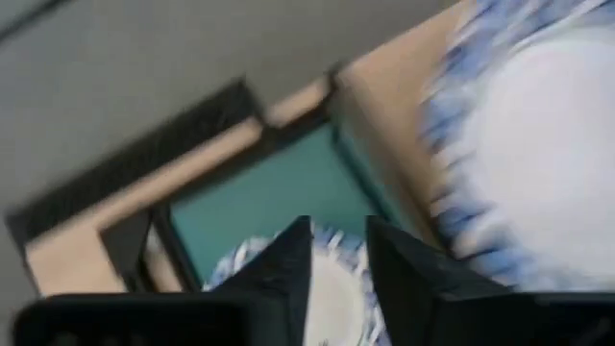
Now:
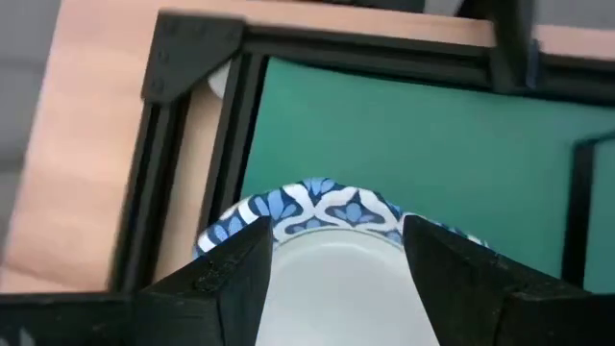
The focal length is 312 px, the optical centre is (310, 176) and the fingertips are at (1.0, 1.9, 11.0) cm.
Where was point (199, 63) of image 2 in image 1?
[136, 242]
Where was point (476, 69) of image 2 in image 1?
[265, 145]
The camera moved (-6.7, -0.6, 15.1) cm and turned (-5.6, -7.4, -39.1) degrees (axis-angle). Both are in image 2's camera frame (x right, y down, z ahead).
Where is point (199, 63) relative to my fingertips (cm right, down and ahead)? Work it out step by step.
Match in image 1: (136, 242)
Lens distortion: small
Corrected for the turn = (136, 242) rotated by (5.6, 7.4, 39.1) degrees = (190, 106)
Shift in y = 106 − 63 = 43 px
Pixels from centre = 106 − 176 = -70 px
Depth = (focal length × move down − pixels from centre × move ahead) ÷ shift = (312 × (-0.6) − (-70) × 15.1) ÷ 43 = (-187.2 − (-1057)) ÷ 43 = 869.8 ÷ 43 = 20.2 cm
Right of the camera = (x − centre x) × depth ÷ focal length = (199 − 310) × 20.2 ÷ 312 = -7.2 cm
Down from the camera = (y − centre y) × depth ÷ focal length = (63 − 176) × 20.2 ÷ 312 = -7.3 cm
Offset = (right, down, depth) − fingertips = (-7.2, -7.3, 20.2) − (1.0, 1.9, 11.0) = (-8.2, -9.2, 9.2) cm
Between the fingers? no
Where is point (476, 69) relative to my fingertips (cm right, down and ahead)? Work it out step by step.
Match in image 1: (265, 145)
Lens distortion: small
Corrected for the turn = (265, 145) rotated by (5.6, 7.4, 39.1) degrees = (342, 108)
Shift in x = 342 − 476 = -134 px
Pixels from centre = 342 − 310 = 32 px
Depth = (focal length × move right − pixels from centre × move ahead) ÷ shift = (312 × (-6.7) − 32 × 15.1) ÷ (-134) = (-2090.4 − 483.2) ÷ (-134) = -2573.6 ÷ (-134) = 19.2 cm
Right of the camera = (x − centre x) × depth ÷ focal length = (476 − 310) × 19.2 ÷ 312 = 10.2 cm
Down from the camera = (y − centre y) × depth ÷ focal length = (69 − 176) × 19.2 ÷ 312 = -6.6 cm
Offset = (right, down, depth) − fingertips = (10.2, -6.6, 19.2) − (1.0, 1.9, 11.0) = (9.2, -8.5, 8.2) cm
Between the fingers? no
